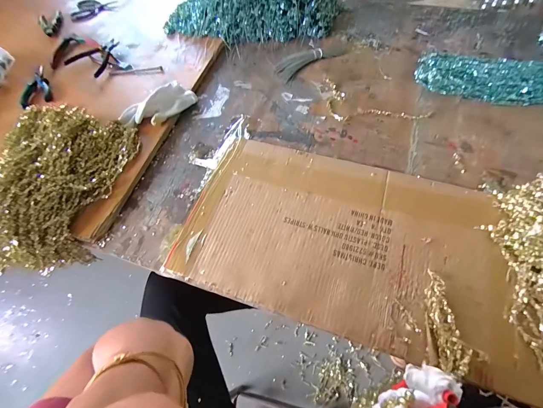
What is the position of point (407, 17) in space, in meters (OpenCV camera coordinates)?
(0.366, -0.500, 0.719)

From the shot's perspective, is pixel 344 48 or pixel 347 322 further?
pixel 344 48

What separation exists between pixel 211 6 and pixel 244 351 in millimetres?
1013

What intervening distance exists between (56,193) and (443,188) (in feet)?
2.19

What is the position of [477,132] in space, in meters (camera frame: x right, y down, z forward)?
(0.401, -0.139, 0.522)

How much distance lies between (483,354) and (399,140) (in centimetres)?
36.9

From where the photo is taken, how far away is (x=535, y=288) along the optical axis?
0.37 m

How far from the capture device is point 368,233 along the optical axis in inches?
17.21

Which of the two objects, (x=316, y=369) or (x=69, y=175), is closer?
(x=69, y=175)

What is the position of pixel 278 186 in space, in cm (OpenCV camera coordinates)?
(1.4, -3.2, 49.2)

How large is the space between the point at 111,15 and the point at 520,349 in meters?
1.25

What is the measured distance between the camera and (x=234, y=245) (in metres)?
0.45

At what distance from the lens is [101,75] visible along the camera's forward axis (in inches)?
26.51

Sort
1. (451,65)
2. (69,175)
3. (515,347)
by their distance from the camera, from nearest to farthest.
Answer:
1. (515,347)
2. (69,175)
3. (451,65)

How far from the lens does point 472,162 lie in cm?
49.1

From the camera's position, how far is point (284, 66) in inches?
25.70

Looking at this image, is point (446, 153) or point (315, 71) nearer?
point (446, 153)

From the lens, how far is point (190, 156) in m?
0.55

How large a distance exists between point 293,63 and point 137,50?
0.42m

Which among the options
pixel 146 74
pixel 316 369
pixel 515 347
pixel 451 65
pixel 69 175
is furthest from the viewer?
pixel 316 369

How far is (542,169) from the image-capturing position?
1.558 ft

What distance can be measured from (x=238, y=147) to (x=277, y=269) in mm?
262

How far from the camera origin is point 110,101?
2.049 ft
